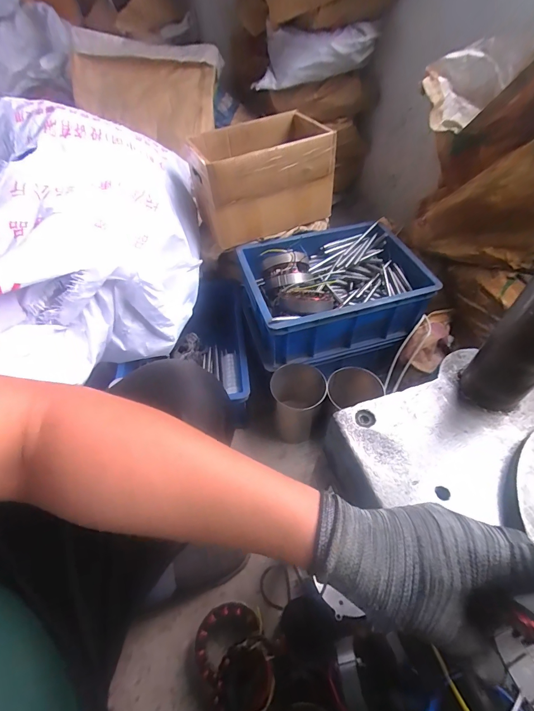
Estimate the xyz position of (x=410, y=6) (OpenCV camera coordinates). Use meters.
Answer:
(0.459, -1.114, 1.127)

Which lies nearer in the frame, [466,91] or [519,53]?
[519,53]

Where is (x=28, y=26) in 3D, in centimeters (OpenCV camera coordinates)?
(-85.4, -117.7, 126.3)

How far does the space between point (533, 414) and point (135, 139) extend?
39.34 inches

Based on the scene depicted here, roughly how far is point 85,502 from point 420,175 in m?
1.515

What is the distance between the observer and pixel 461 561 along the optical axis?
0.743ft

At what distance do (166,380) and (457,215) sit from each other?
820mm

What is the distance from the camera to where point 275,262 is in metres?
0.812

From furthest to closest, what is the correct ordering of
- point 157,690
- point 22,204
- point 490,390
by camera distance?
point 22,204 > point 157,690 > point 490,390

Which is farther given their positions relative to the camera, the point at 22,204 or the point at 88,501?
the point at 22,204

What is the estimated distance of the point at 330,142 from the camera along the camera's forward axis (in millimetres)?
817

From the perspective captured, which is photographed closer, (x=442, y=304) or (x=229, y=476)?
(x=229, y=476)

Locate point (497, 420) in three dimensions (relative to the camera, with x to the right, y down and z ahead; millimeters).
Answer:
(257, 73, 394)

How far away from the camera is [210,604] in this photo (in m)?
0.652

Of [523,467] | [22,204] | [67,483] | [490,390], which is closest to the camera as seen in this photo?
[67,483]

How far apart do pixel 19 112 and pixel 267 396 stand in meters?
0.873

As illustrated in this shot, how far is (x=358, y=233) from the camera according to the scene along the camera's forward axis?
37.63 inches

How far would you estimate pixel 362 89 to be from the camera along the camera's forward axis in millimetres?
1324

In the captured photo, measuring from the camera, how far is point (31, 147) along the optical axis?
0.712m

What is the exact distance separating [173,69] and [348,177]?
0.884 meters

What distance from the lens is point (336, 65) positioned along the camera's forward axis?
1.212 meters

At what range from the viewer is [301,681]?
0.550 m

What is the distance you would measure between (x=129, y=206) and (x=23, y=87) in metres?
1.065
